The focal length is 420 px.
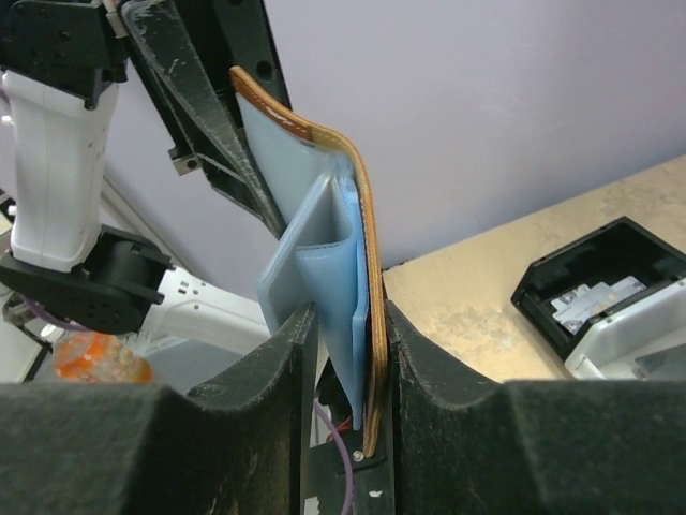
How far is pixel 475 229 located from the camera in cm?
79.4

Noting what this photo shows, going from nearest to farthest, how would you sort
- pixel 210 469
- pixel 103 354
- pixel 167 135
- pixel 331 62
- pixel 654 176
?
pixel 210 469, pixel 331 62, pixel 167 135, pixel 654 176, pixel 103 354

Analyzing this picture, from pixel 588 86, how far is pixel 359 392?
70.3 centimetres

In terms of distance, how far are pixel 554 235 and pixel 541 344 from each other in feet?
0.691

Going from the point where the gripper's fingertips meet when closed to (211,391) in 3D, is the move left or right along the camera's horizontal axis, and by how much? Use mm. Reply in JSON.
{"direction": "left", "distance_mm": 23}

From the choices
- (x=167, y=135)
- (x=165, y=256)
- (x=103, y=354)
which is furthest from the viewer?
(x=103, y=354)

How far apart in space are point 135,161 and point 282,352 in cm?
66.7

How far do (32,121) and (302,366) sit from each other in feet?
1.015

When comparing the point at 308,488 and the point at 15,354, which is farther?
the point at 15,354

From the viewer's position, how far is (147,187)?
2.233 feet

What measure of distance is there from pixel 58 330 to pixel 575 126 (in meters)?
0.929

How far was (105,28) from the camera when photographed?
9.83 inches

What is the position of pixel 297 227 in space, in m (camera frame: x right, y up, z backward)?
(-0.017, 0.012, -0.140)

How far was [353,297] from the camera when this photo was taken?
0.464 feet

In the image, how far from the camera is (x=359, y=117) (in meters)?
0.643

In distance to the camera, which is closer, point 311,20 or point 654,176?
point 311,20

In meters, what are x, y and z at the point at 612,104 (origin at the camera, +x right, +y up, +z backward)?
(0.422, 0.255, -0.669)

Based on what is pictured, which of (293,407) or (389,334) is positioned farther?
(389,334)

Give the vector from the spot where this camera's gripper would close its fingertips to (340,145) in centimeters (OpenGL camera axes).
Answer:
(-0.2, 5.8, -0.2)

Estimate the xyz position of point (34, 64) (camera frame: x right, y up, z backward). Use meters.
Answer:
(-0.200, 0.126, -0.264)

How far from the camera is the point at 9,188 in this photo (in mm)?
754

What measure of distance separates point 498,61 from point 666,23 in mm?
243

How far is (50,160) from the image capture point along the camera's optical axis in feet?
1.025

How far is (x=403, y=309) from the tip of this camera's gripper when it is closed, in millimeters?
567

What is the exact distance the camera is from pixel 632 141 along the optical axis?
711 mm

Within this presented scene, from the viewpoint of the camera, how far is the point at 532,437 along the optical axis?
0.032 meters

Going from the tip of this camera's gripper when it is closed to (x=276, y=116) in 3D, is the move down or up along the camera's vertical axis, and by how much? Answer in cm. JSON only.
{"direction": "up", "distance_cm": 7.6}
